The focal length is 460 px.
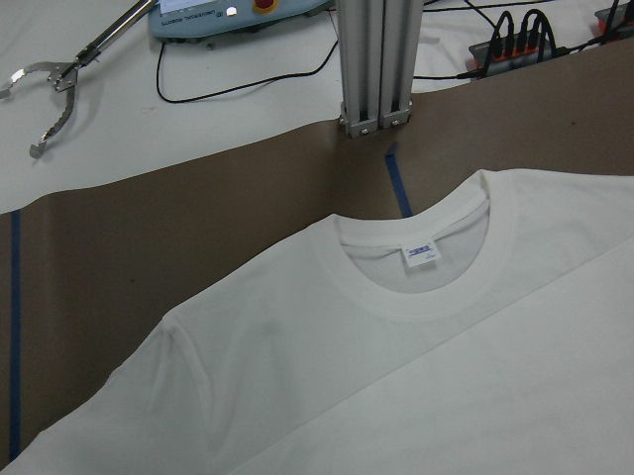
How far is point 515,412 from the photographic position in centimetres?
37.1

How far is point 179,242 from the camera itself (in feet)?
1.51

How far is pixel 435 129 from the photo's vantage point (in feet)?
1.55

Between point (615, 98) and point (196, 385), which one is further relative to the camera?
point (615, 98)

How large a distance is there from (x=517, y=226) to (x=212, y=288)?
0.963ft

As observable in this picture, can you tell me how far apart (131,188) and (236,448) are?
28.4 centimetres

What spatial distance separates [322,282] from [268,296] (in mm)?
52

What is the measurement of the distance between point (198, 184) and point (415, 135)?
0.23m

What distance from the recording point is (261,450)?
0.38m

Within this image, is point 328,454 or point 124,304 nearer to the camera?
point 328,454

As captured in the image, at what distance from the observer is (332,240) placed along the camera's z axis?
0.44 m

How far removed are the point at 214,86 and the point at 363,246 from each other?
36.6 centimetres

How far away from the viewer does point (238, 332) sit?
0.42 meters

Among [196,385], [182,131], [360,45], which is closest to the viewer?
[360,45]

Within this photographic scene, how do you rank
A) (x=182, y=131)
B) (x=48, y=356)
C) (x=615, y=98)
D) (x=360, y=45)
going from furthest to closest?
(x=182, y=131)
(x=615, y=98)
(x=48, y=356)
(x=360, y=45)

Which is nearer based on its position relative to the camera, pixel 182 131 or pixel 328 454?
pixel 328 454

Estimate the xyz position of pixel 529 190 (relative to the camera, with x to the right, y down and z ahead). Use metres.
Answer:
(0.202, -0.044, 0.438)

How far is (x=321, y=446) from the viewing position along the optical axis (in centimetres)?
37.9

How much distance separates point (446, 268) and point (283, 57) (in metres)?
0.41

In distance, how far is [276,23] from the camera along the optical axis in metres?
0.68

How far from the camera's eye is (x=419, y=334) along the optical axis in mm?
402

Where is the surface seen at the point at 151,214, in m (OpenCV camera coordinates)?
(-0.173, -0.023, 0.475)

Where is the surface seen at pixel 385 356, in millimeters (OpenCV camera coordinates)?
(59, 105, 399)
